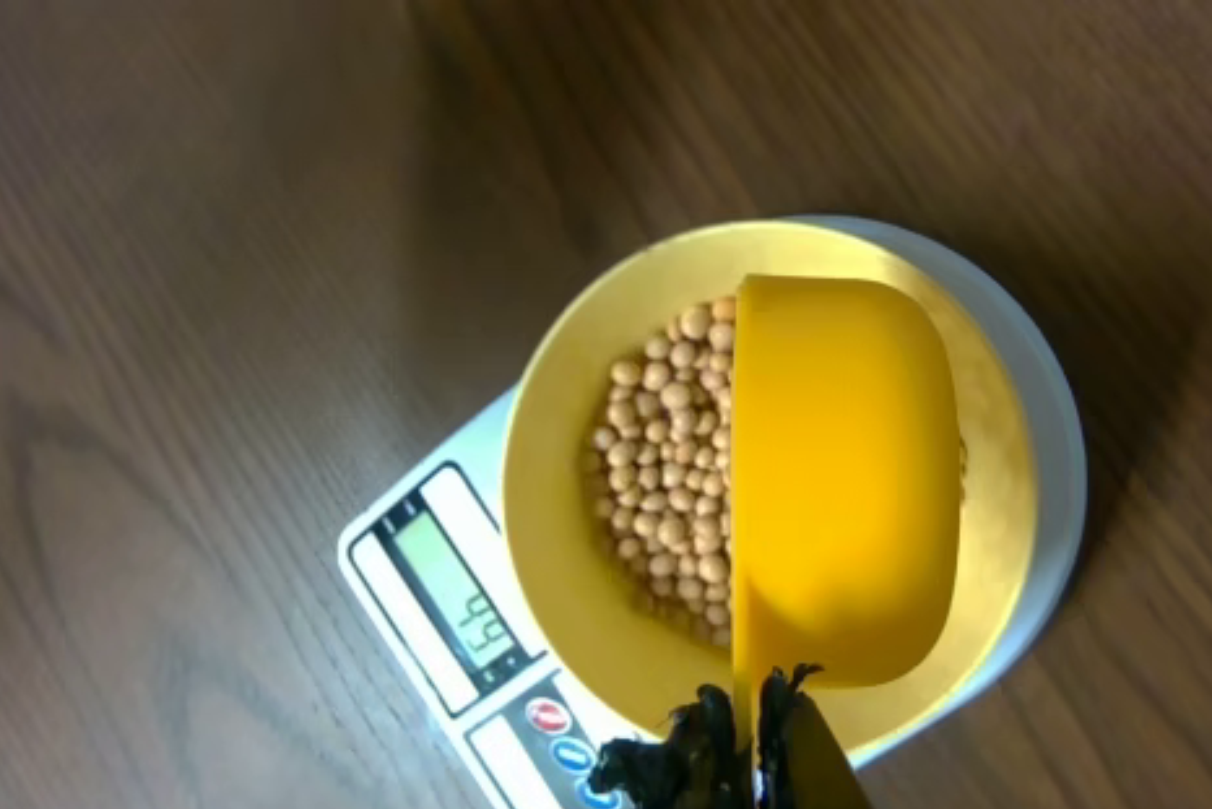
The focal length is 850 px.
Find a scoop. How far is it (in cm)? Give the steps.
Location: (843, 404)
Edges: (732, 508), (958, 508)
Span in the image = 958 − 732 = 226 px
Actual span ≈ 3.2 cm
Distance = focal length × actual span / span in the image = 850 × 3.2 / 226 = 12.0 cm
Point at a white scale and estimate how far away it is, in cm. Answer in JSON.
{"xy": [526, 724], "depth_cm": 26.7}
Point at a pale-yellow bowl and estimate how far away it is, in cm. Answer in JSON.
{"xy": [641, 664], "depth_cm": 20.7}
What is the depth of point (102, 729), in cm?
32.2
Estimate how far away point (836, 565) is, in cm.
11.0
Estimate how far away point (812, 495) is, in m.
0.110
